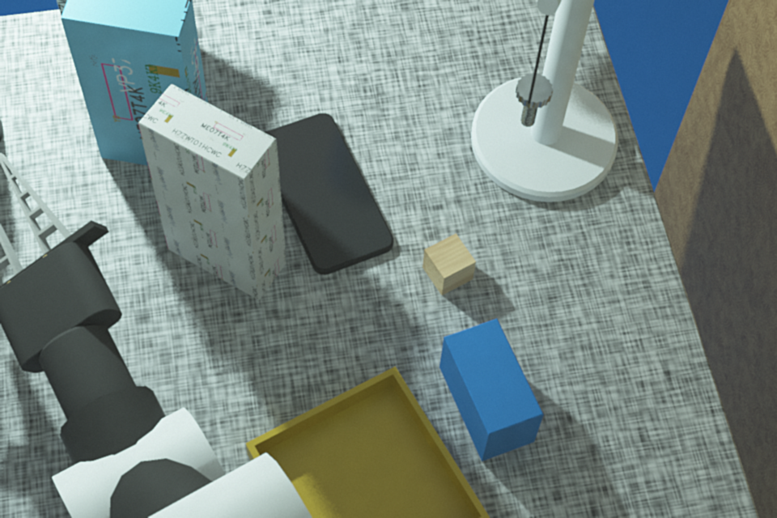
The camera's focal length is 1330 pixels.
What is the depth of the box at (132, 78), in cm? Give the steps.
Physical size: about 9.6 cm
Edges: (80, 87), (202, 68)
Size in pixels = sqrt((202 - 80)^2 + (87 - 68)^2) = 123 px
Distance = focal length * physical size / size in pixels = 1330 * 9.6 / 123 = 103.8 cm
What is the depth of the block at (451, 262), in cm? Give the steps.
Physical size: about 3.8 cm
Edges: (428, 275), (470, 252)
Size in pixels = sqrt((470 - 428)^2 + (275 - 252)^2) = 48 px
Distance = focal length * physical size / size in pixels = 1330 * 3.8 / 48 = 105.3 cm
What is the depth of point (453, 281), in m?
1.053
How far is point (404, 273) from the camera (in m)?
1.072
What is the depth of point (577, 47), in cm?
100.7
